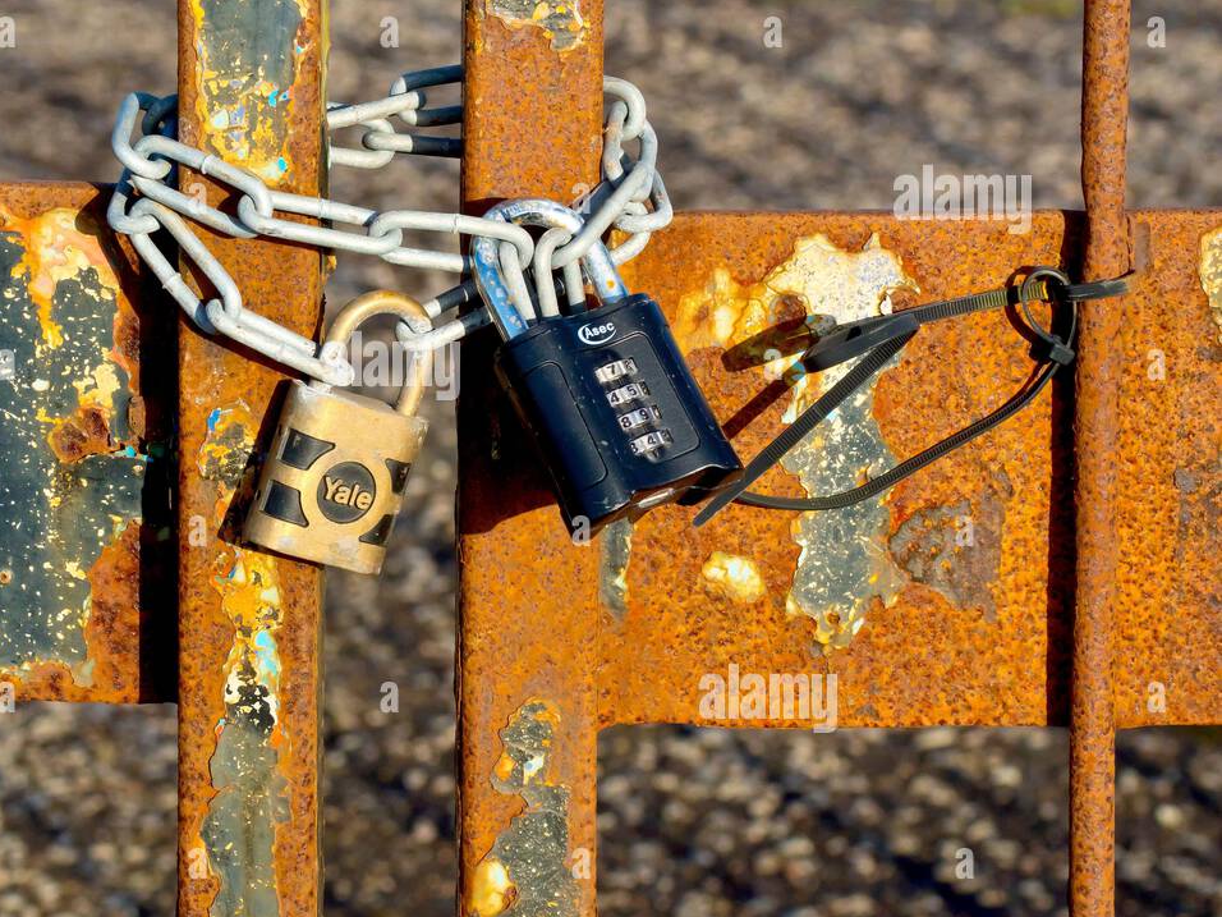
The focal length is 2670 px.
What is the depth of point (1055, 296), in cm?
74.3
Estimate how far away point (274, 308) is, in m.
0.719
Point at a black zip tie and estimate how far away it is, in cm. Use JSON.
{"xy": [885, 349], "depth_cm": 74.0}
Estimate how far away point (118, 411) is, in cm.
75.4
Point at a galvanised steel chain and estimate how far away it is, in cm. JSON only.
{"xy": [368, 225], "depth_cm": 70.7}
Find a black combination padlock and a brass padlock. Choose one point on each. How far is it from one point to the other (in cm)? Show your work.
Black combination padlock: at (602, 391), depth ≈ 69.1 cm
Brass padlock: at (341, 457), depth ≈ 71.3 cm
Difference across the image ≈ 7.0 cm
Depth difference = 71.3 - 69.1 = 2.2 cm
Straight-line distance = √(difference across the image² + depth difference²) = √(7.0² + 2.2²) = 7.3 cm
